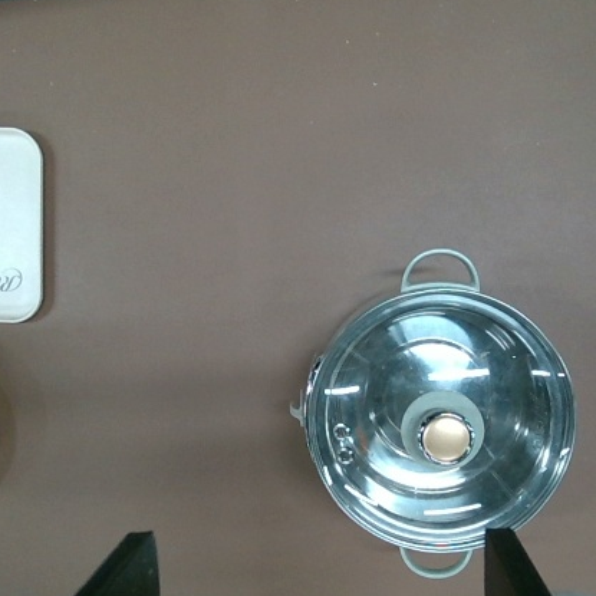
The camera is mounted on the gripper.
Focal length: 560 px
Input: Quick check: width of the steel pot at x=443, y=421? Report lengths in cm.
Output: ~24.2 centimetres.
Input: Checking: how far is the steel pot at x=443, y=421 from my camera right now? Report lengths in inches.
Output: ~17.9 inches.
